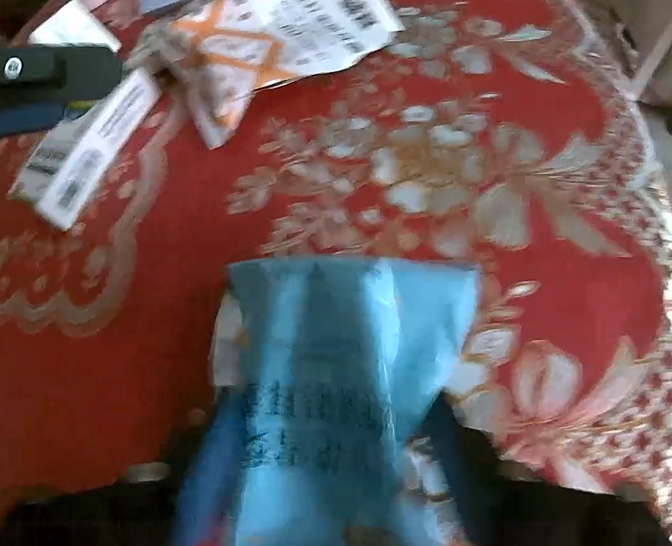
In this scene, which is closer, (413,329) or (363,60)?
(413,329)

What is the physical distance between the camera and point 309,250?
15.3 cm

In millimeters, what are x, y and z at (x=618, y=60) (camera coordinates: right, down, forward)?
(184, -141, 178)

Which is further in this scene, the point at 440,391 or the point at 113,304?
the point at 113,304

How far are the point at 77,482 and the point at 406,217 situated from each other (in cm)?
18.4

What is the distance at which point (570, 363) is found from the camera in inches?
4.67

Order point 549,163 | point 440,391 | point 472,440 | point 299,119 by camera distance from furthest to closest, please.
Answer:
point 299,119 > point 549,163 > point 440,391 > point 472,440

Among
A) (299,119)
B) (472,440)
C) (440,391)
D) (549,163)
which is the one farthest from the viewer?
(299,119)

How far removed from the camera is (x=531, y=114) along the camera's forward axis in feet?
0.537

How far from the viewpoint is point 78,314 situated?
16.2 centimetres

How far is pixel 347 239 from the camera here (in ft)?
0.498

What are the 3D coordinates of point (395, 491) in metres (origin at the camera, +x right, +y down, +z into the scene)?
(0.016, 0.055, 0.089)

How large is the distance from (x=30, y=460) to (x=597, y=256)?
277 millimetres

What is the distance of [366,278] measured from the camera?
11.2cm

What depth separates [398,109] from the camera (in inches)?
6.91

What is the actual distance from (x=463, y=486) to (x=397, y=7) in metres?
0.265

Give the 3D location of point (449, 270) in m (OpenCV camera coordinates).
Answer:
(0.035, -0.001, 0.119)

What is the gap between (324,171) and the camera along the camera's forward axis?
16.7cm

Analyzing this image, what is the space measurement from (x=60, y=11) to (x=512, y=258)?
264 mm

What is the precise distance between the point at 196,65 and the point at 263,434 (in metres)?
0.174

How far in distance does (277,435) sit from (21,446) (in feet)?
0.521

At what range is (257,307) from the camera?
0.120 metres

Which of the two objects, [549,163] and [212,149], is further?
[212,149]
